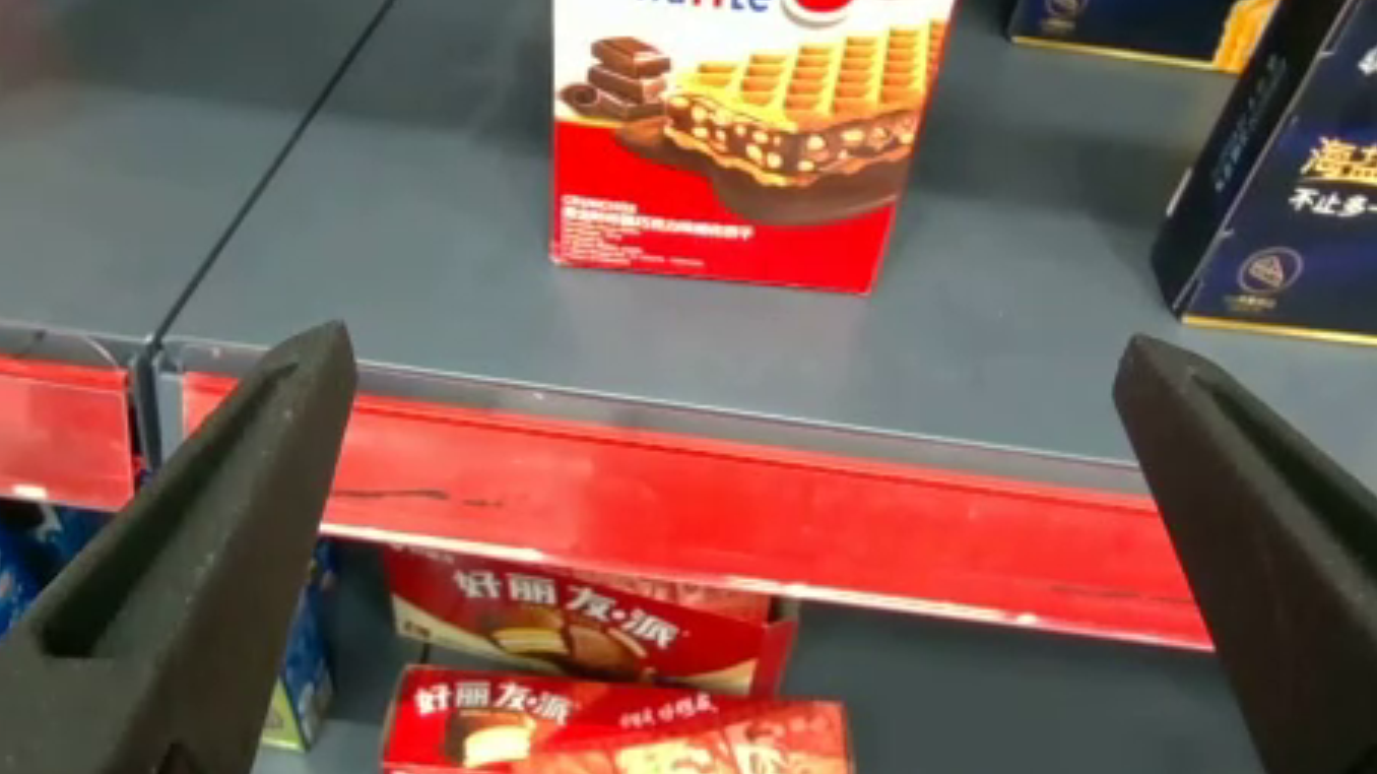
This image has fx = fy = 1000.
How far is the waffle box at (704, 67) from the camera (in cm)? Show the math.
Real size: about 9.6 cm
Edge pixels: (555, 67), (939, 67)
Size in pixels = 939 - 555 = 384 px
Depth = focal length * real size / size in pixels = 1000 * 9.6 / 384 = 25.0 cm
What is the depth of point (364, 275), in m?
0.29
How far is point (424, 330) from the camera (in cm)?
27.1
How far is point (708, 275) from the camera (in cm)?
29.5
